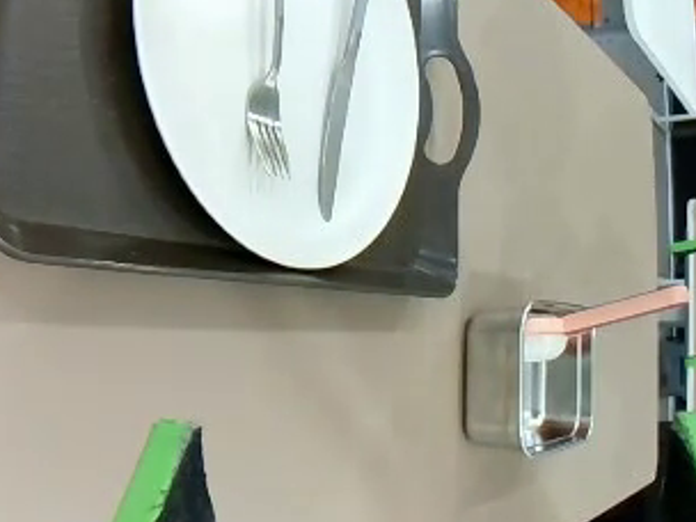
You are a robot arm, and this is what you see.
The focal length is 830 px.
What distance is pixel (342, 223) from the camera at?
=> About 50.0 centimetres.
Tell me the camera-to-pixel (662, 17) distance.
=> About 140.1 centimetres.
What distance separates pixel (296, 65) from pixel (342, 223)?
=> About 9.8 centimetres.
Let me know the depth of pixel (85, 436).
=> About 35.9 centimetres.
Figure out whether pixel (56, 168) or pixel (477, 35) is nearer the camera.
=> Pixel (56, 168).
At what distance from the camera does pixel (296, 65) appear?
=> About 47.3 centimetres.
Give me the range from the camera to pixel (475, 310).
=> About 68.6 centimetres.
